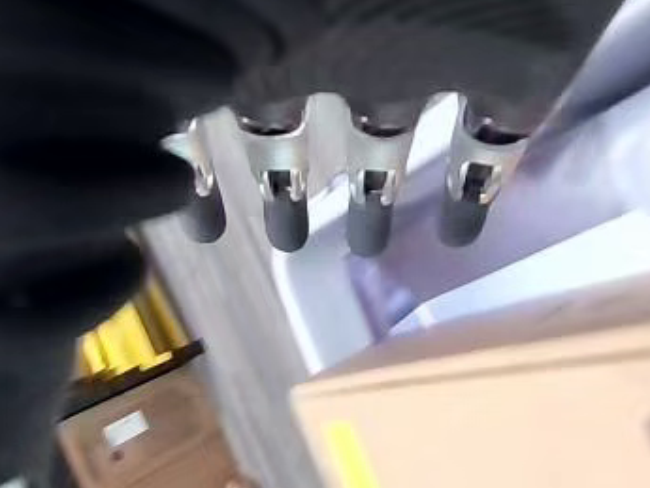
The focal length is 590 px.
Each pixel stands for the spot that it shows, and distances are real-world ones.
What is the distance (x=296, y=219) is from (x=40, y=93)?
0.161m

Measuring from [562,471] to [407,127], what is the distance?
151 mm

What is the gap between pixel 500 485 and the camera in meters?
0.250

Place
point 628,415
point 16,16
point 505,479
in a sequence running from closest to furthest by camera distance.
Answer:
point 16,16
point 628,415
point 505,479

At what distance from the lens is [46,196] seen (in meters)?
0.056

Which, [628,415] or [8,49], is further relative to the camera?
[628,415]

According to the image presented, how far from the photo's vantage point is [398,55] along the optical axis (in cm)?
9.7

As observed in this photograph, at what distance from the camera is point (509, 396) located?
23.5 cm

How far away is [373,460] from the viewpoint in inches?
12.13

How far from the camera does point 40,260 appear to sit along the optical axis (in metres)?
0.060

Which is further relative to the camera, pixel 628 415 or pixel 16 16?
pixel 628 415

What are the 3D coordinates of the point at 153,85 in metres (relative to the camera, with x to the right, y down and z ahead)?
(-0.018, -0.016, 0.064)

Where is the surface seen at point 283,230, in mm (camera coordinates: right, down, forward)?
(-16, -5, 220)

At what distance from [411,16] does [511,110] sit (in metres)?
0.044

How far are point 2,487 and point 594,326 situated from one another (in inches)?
7.77

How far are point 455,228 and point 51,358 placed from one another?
137 millimetres

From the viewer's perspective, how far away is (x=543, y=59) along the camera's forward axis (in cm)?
10.4

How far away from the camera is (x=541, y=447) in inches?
9.04

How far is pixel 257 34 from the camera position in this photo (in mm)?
72

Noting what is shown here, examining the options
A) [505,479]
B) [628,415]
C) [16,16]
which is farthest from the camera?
[505,479]

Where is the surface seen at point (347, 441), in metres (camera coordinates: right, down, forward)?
(0.012, 0.109, 0.321)

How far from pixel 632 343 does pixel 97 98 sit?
190 mm
